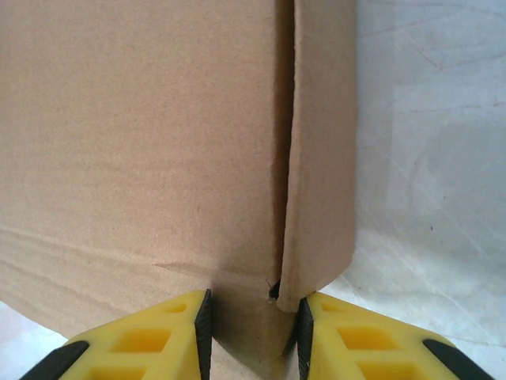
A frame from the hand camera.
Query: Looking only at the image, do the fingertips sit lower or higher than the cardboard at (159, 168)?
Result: Lower
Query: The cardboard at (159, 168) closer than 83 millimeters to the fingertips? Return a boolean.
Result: True
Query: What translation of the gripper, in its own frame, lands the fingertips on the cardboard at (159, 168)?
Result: Left: 34 millimeters, up: 30 millimeters and forward: 36 millimeters
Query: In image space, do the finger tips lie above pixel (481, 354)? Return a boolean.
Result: True
